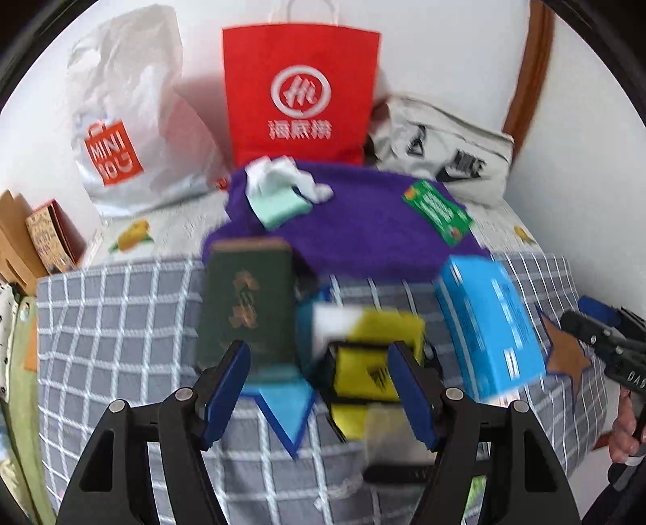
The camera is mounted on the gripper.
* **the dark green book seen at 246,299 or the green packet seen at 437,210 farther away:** The green packet
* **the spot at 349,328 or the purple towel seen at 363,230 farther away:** The purple towel seen at 363,230
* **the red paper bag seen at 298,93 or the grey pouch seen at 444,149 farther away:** The grey pouch
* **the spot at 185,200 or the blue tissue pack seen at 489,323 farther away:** The spot at 185,200
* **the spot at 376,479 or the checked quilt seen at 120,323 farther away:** The checked quilt seen at 120,323
